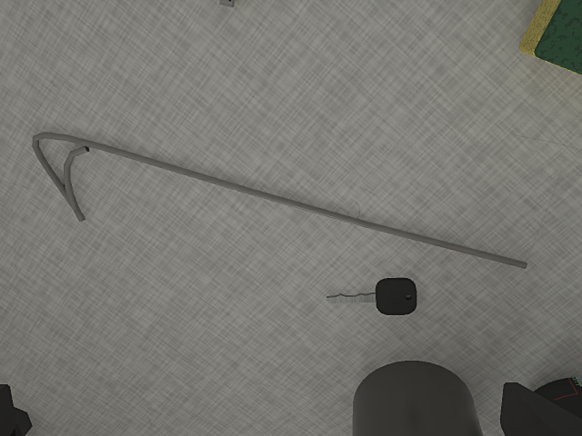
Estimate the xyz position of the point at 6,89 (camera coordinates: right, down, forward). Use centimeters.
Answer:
(-17.9, -8.1, 32.6)

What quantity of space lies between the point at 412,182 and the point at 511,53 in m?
0.088

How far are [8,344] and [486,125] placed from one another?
0.384m

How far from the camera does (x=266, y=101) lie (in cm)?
31.0

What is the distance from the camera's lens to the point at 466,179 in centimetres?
31.4

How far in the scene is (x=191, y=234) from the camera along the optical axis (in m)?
0.351

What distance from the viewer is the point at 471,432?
0.320 m

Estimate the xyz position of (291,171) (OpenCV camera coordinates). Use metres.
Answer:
(0.000, -0.029, 0.325)

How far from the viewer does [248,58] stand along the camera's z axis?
30.1 cm

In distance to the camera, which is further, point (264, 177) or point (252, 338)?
point (252, 338)

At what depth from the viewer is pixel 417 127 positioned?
1.002ft

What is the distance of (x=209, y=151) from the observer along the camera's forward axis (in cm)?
32.6

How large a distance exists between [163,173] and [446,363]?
0.768 ft

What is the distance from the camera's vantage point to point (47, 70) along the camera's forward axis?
1.045 feet

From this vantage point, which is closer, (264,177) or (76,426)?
(264,177)

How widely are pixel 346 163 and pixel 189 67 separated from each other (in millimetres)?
110

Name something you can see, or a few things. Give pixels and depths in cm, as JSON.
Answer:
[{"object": "key", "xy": [386, 296], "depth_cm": 34.7}]
